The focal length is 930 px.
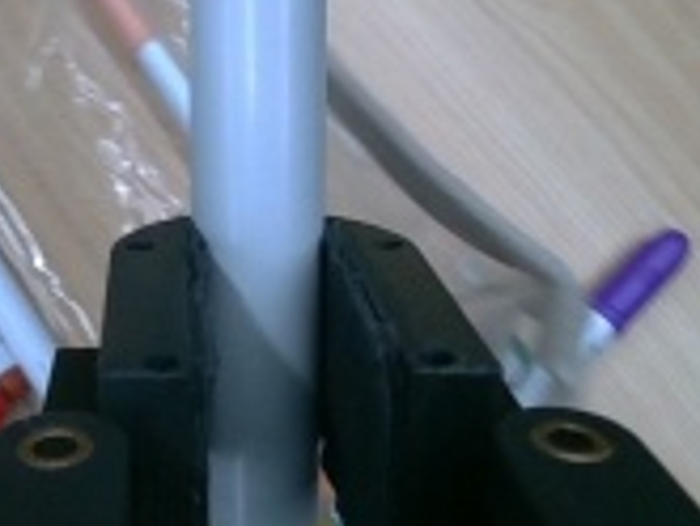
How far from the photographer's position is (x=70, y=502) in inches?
2.56

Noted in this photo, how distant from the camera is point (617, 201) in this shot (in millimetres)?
376

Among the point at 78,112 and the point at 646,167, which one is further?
the point at 646,167

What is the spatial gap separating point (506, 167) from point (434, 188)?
0.030 m

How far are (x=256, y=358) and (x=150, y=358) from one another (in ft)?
0.099

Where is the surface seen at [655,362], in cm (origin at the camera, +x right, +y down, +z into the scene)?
(11.0, 3.6, 36.8)

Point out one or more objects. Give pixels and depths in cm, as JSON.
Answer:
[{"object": "purple marker", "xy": [630, 286], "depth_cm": 35.9}, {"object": "yellow-capped marker", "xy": [256, 40], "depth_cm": 10.6}]

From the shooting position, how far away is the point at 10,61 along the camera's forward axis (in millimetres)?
331

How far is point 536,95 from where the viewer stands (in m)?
0.376

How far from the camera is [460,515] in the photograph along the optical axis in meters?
0.084

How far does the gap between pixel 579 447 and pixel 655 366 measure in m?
0.303

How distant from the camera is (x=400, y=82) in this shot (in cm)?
36.5

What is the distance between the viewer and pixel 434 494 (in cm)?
8.3

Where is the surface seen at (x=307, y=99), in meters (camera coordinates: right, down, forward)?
(-0.005, -0.019, 0.109)

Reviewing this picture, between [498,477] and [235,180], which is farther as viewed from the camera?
[235,180]

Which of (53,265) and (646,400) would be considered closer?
(53,265)

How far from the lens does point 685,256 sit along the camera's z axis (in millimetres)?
367

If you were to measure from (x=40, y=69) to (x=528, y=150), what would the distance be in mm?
189
